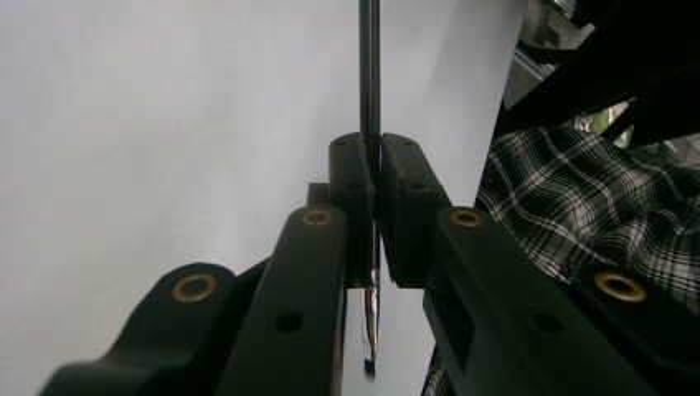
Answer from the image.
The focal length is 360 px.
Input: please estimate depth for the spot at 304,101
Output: The depth is 18.8 cm.
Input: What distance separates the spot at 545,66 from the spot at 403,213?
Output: Best guess: 171.0 cm.
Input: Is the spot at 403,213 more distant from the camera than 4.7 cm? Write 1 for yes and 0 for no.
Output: 1
